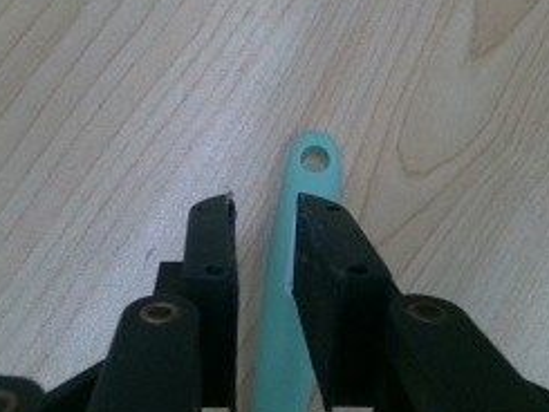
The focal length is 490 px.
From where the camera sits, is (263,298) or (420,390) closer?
(420,390)

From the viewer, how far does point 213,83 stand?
0.479 feet

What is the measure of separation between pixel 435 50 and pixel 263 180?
66 mm

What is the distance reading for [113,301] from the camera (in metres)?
0.13

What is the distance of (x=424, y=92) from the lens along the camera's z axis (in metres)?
0.15

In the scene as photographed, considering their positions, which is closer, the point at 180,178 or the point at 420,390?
the point at 420,390

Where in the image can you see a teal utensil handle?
[287, 310]

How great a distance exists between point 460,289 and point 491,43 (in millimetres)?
74

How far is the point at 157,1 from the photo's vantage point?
0.15m

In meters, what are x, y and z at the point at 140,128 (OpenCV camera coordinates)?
(-0.040, -0.023, 0.142)

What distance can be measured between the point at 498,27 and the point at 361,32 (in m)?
0.04

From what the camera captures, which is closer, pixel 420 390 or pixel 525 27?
pixel 420 390

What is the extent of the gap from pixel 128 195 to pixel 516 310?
0.370 feet

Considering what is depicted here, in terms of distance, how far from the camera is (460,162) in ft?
0.49

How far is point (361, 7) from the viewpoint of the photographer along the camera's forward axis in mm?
153

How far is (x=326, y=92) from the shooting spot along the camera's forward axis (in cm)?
14.8

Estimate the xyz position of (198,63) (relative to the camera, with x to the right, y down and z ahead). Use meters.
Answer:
(-0.023, -0.043, 0.146)

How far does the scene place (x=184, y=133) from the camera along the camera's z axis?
14.3 centimetres
